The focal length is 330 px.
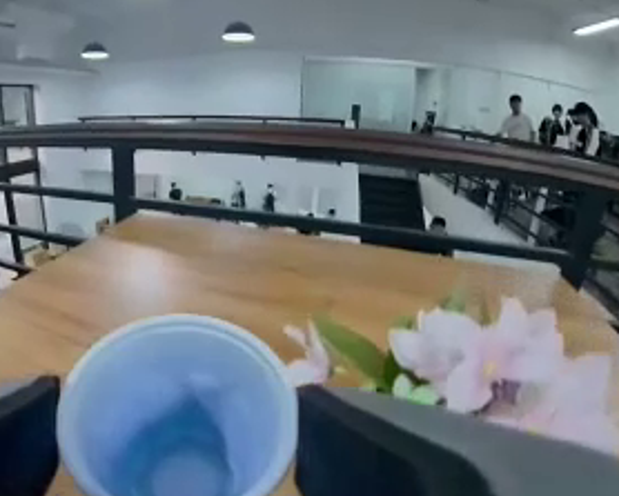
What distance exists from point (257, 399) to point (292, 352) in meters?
0.321

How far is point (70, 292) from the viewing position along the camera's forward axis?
40.7cm

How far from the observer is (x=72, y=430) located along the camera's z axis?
7.0 cm

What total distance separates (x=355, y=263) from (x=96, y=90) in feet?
23.592

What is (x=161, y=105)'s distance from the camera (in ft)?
18.726

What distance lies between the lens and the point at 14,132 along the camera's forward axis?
2.684 feet

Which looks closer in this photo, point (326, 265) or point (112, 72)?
point (326, 265)

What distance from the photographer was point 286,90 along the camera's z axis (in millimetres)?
5679

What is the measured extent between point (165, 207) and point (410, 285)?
0.652 metres

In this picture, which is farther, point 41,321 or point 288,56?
point 288,56

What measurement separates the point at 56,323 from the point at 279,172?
5.409 metres

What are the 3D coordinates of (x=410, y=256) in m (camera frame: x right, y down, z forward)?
(0.211, 0.019, 0.746)

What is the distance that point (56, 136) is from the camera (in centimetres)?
81.2

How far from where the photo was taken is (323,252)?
0.701 meters

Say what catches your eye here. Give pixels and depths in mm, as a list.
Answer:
- translucent blue plastic cup [179,425]: 98 mm

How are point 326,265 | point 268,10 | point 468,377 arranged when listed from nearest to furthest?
1. point 468,377
2. point 326,265
3. point 268,10

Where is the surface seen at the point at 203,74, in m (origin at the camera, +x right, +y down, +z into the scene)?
(-1.737, -3.188, 5.489)

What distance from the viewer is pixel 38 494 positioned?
0.057 m
